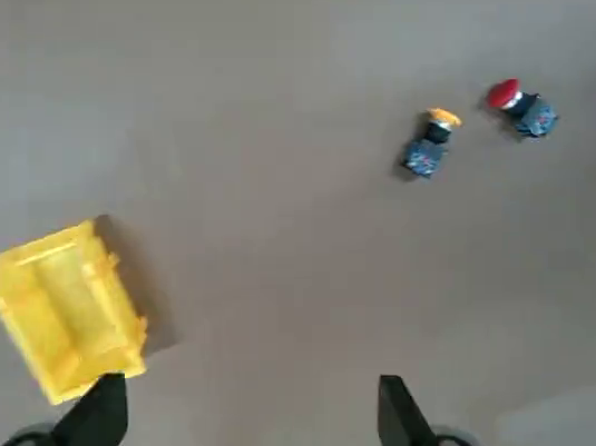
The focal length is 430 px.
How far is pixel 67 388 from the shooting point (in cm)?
48.5

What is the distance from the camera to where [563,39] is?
535 mm

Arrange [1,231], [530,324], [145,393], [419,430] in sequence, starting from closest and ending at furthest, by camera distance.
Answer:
[419,430] < [1,231] < [145,393] < [530,324]

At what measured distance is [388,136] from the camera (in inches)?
20.79

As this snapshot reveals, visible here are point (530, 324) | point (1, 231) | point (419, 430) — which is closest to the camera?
point (419, 430)

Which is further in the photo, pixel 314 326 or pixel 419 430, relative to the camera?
pixel 314 326

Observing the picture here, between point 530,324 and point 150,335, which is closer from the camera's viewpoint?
point 150,335

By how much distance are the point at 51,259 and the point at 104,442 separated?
17.36 inches

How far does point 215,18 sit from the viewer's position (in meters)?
0.473

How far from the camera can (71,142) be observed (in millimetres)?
477

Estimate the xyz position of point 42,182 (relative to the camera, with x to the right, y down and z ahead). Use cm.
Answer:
(-29.2, -4.6, 48.1)

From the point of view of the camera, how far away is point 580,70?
0.546 m

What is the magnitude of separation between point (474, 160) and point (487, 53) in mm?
124

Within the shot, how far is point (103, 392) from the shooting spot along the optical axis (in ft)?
0.394

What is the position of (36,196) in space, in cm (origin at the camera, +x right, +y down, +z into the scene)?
(-30.1, -3.1, 48.3)

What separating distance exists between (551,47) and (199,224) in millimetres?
470

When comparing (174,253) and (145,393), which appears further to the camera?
(145,393)

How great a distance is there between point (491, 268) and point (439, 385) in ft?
0.599

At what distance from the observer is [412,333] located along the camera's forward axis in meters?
0.590

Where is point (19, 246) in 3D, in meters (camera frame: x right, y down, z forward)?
(-0.328, 0.028, 0.491)

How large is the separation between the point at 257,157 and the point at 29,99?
0.844 ft

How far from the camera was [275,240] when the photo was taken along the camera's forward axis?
535 millimetres

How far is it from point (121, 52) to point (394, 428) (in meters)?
0.477
